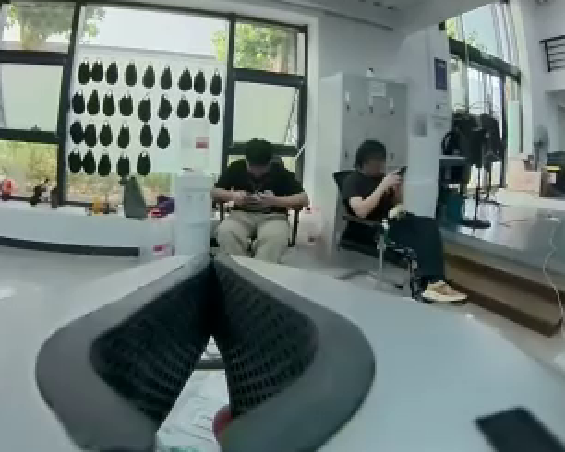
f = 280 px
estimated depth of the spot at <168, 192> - 279.6 centimetres
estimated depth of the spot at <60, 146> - 214.4 centimetres
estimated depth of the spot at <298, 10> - 243.4 centimetres
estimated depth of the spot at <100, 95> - 216.1 centimetres
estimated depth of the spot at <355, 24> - 279.5 centimetres
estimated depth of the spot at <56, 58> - 183.2 centimetres
